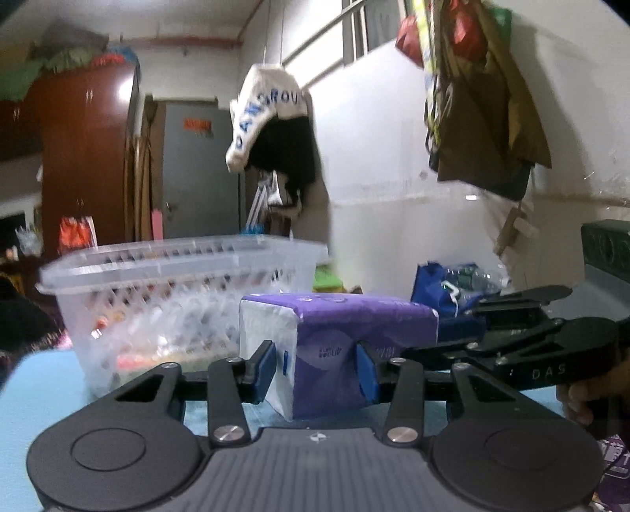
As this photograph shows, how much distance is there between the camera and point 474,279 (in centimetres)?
69.1

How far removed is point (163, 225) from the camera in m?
2.35

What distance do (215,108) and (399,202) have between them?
2307mm

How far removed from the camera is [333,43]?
1.15 meters

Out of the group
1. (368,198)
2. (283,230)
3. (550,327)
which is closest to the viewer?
(550,327)

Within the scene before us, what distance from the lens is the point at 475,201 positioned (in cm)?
73.3

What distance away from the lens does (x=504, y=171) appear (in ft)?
1.65

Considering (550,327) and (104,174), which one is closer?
(550,327)

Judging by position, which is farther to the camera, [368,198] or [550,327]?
[368,198]

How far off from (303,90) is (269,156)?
569mm

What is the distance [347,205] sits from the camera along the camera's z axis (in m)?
1.26

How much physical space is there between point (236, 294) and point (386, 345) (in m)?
0.14

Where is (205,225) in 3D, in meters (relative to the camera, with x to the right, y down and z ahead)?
(-1.025, -0.514, 2.572)

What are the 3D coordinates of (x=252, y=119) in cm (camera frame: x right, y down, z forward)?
(-28.1, -72.3, 115.2)

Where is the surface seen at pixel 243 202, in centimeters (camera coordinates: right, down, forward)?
(-70.2, -76.1, 272.6)

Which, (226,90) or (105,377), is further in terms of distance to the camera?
(226,90)

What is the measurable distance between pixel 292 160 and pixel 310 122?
0.965 ft

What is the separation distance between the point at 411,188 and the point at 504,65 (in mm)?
555

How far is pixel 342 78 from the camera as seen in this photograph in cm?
115.7

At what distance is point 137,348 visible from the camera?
0.699 feet

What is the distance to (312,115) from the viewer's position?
1.41 metres

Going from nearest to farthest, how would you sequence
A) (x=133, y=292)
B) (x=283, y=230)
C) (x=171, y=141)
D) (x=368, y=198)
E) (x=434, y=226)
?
(x=133, y=292)
(x=434, y=226)
(x=368, y=198)
(x=283, y=230)
(x=171, y=141)

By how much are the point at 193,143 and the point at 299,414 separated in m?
2.79
